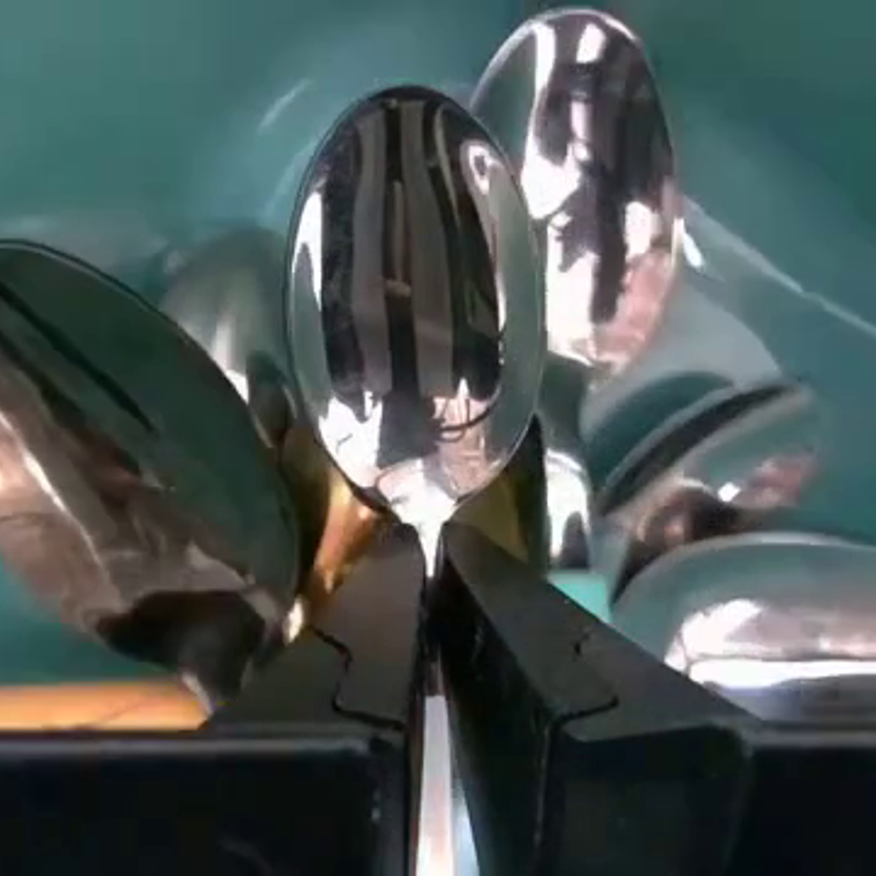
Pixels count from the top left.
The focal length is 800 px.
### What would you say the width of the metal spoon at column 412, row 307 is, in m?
about 0.034 m

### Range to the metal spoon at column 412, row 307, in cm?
about 10.2 cm

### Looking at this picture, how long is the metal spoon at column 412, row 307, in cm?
about 5.6 cm

